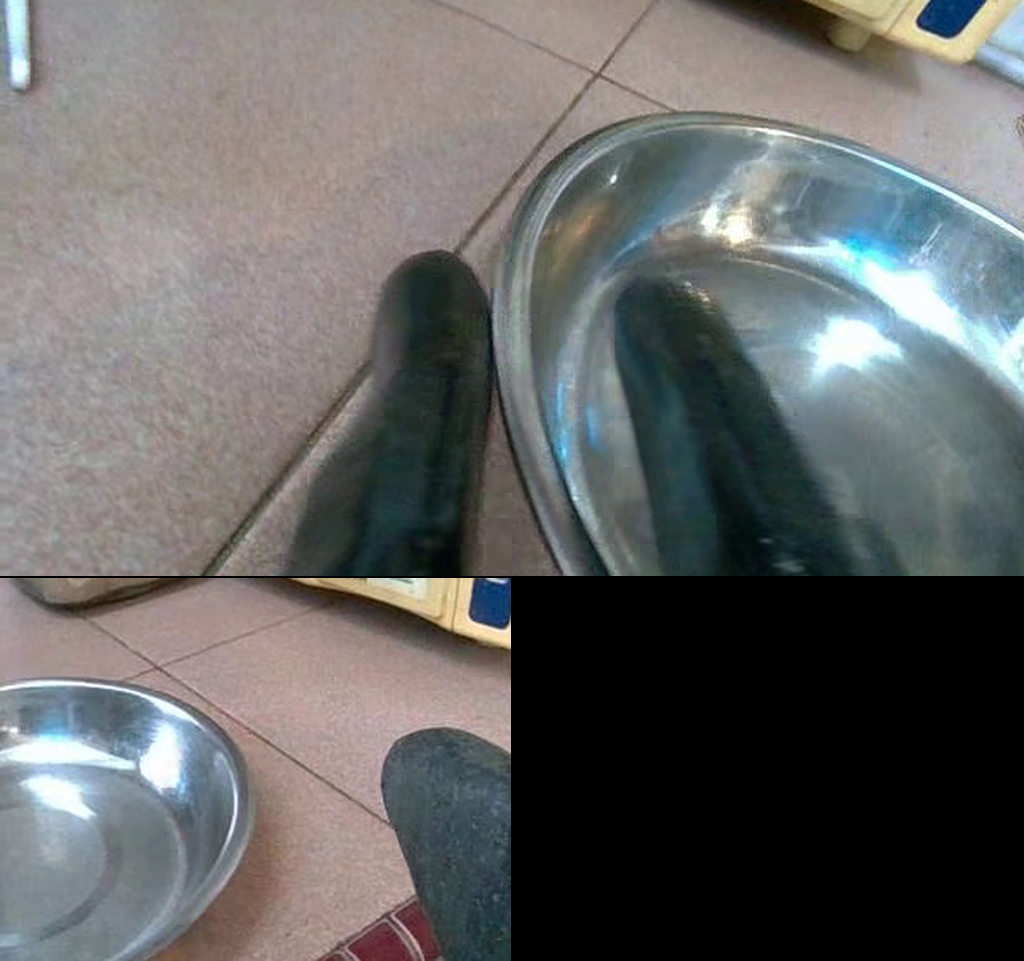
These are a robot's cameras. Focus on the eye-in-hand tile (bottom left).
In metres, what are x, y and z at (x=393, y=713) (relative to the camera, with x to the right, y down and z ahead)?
(0.060, -0.025, 0.324)

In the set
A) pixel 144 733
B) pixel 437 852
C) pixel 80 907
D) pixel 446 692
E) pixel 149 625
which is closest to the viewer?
pixel 437 852

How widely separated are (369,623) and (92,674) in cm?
15.6

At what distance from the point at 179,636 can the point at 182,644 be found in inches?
0.41

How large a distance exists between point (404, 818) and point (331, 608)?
1.079 feet

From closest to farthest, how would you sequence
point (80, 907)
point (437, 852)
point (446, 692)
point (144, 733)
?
point (437, 852)
point (80, 907)
point (144, 733)
point (446, 692)

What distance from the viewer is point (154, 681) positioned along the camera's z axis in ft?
1.146

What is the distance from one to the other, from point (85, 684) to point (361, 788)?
0.121m

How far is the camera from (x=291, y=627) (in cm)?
39.5

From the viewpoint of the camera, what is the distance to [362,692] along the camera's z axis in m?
0.337

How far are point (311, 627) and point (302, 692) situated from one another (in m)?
0.071

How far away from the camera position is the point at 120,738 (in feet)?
0.929

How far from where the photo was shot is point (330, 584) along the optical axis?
0.377m

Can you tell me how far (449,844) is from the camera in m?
0.088

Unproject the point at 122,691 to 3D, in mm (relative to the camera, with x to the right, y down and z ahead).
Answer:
(-56, -33, 286)

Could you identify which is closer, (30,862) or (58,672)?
(30,862)

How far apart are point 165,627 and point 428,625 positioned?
5.71 inches

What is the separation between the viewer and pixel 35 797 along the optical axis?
0.890 feet

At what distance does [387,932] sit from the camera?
227 millimetres

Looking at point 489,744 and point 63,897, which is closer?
point 489,744

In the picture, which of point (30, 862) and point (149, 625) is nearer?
point (30, 862)

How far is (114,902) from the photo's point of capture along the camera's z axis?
23.2 cm

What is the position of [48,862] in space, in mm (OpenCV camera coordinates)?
(-75, 34, 245)
